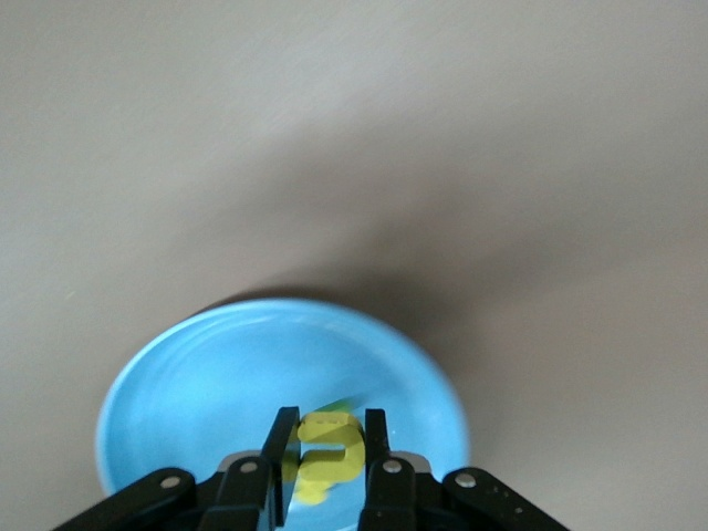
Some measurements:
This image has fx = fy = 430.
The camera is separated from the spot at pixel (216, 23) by 187 millimetres.
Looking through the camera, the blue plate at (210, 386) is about 238 millimetres away.
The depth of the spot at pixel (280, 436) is 138 millimetres.
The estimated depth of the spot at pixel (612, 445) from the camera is 268 millimetres.
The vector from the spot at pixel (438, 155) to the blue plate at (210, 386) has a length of 174 millimetres.
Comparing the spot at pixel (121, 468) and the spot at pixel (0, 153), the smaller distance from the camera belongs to the spot at pixel (0, 153).
